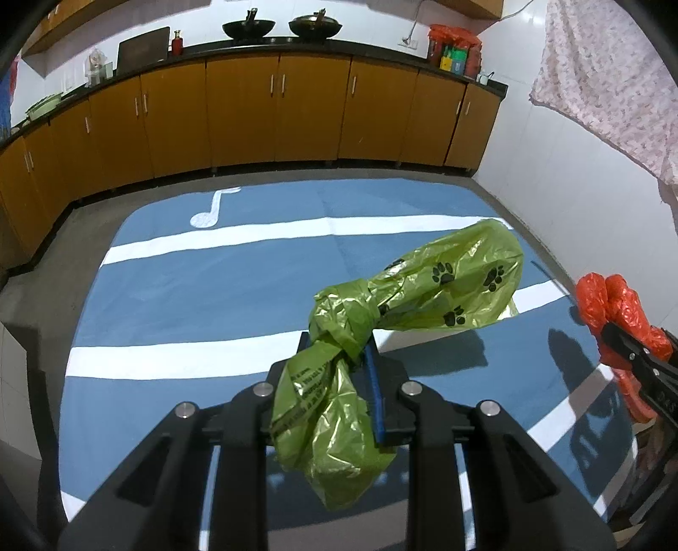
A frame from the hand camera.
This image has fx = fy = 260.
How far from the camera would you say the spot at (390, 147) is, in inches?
roughly 58.4 inches
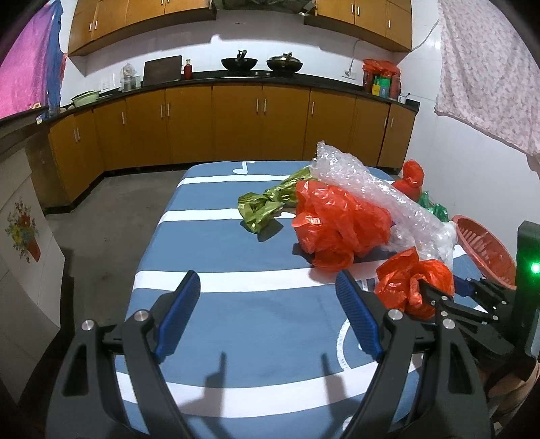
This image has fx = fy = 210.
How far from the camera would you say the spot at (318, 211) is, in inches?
roughly 8.0 inches
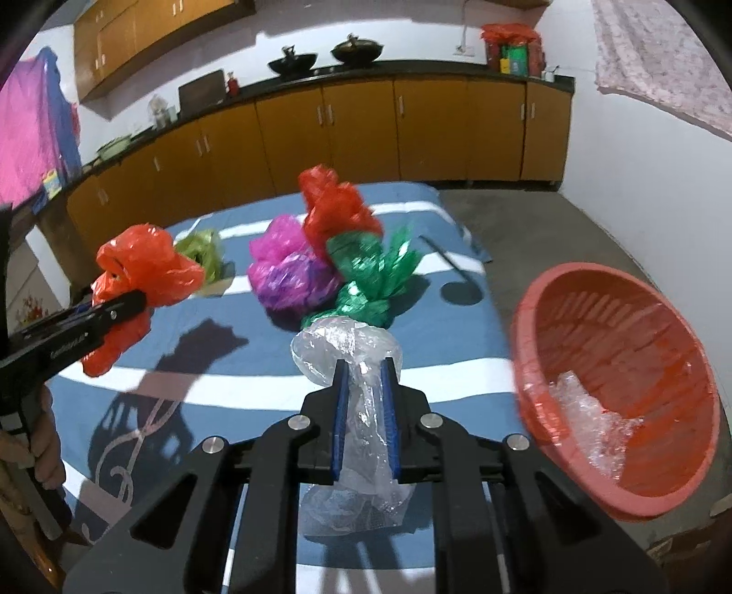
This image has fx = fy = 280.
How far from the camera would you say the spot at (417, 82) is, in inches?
roughly 45.2 inches
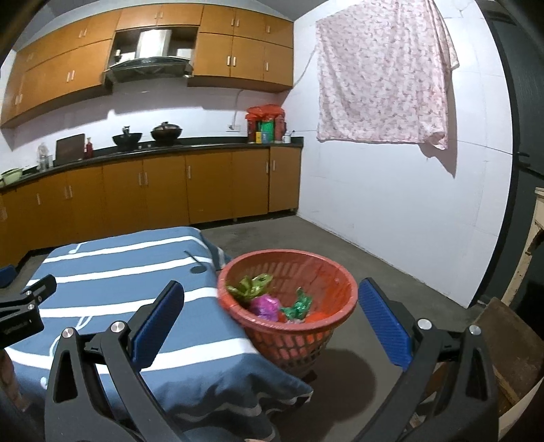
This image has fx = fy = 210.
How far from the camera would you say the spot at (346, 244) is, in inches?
roughly 66.0 inches
